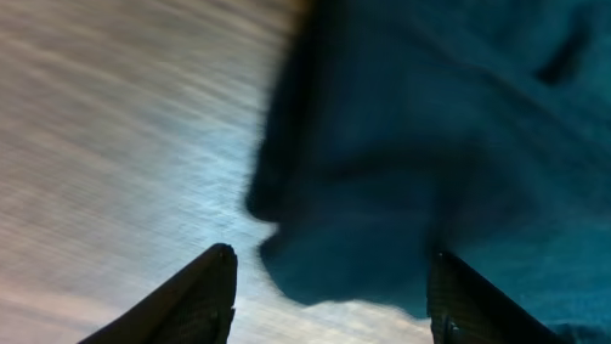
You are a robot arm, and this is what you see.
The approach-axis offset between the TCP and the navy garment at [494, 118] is 3.9 cm.
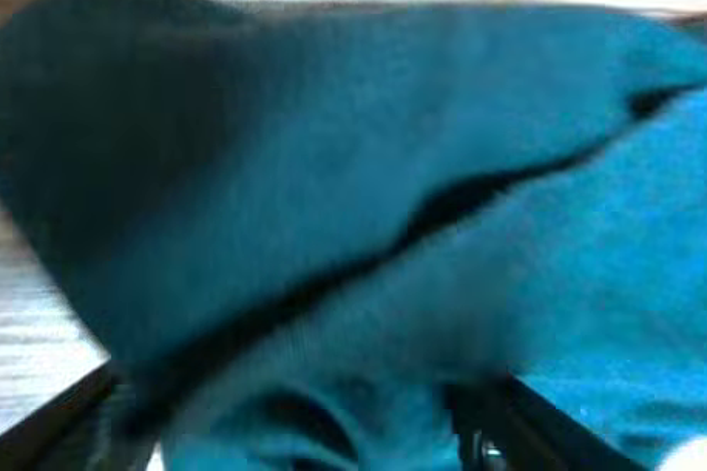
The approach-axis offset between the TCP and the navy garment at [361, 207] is 0.9 cm.
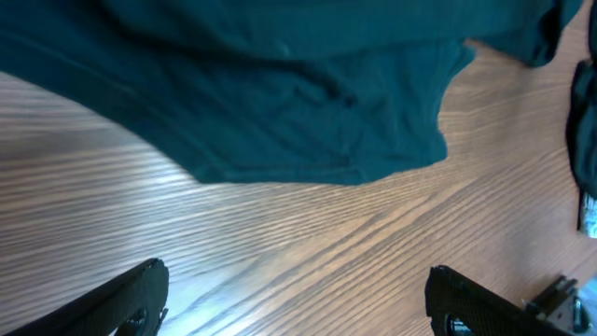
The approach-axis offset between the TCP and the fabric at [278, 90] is 12.4 cm.
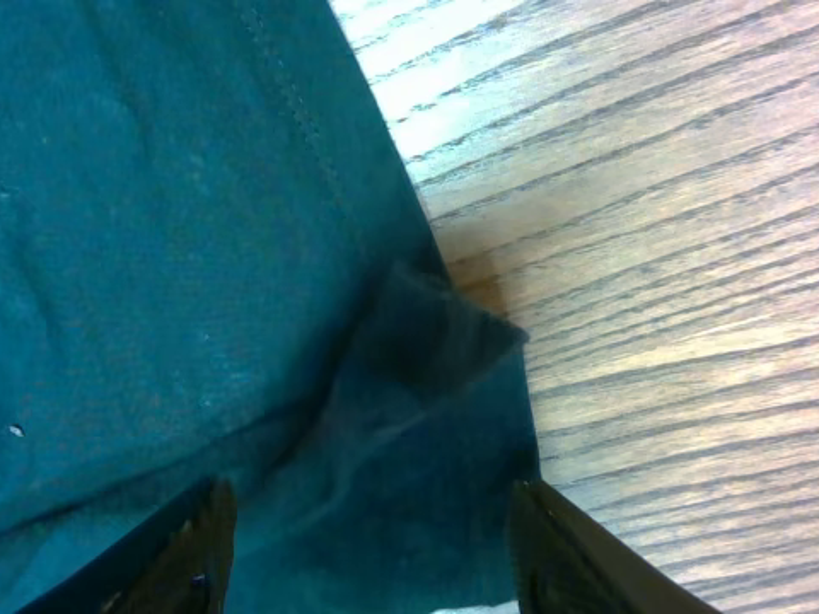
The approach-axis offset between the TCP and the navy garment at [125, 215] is 7.7 cm.
